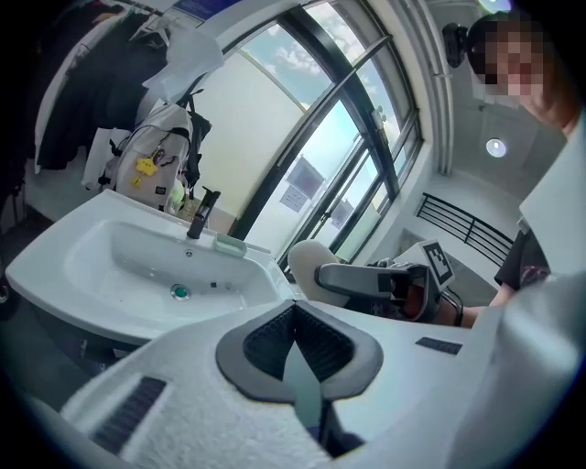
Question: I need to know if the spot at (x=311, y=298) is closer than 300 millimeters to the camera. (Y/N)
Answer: Y

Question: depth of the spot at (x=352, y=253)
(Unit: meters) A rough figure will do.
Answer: 2.89 meters

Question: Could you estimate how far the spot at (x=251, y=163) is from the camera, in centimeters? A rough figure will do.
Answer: 112 centimeters

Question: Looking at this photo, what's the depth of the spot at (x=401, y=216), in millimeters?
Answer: 2737 millimeters

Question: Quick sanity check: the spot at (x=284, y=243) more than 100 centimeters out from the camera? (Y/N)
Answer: Y

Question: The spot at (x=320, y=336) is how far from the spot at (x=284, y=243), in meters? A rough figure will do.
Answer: 1.71 meters

